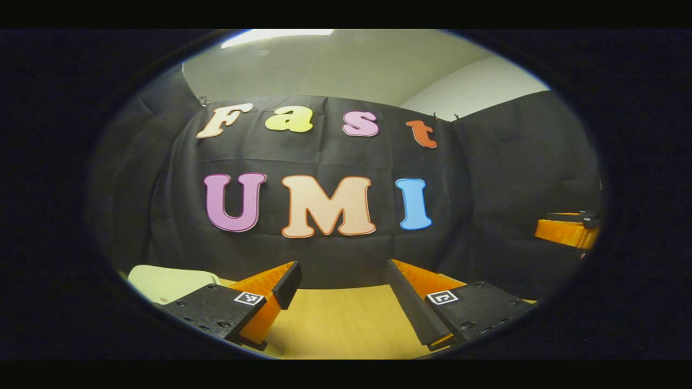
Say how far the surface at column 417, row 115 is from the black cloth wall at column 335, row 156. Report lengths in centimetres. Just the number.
66
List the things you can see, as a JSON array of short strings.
["black cloth backdrop", "colorful letters spelling Fast UMI", "two black and orange gripper fingers", "square black-and-white markers", "light wooden surface", "pale green object at the left", "orange and black object at the right", "bright ceiling light"]
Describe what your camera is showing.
Through a round fisheye view, two black and orange gripper fingers reach over a light wooden surface toward a black cloth backdrop with colorful letters spelling "Fast UMI".
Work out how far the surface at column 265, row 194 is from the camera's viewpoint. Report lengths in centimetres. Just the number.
60
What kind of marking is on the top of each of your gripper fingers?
Each finger has a small square black-and-white marker on it.
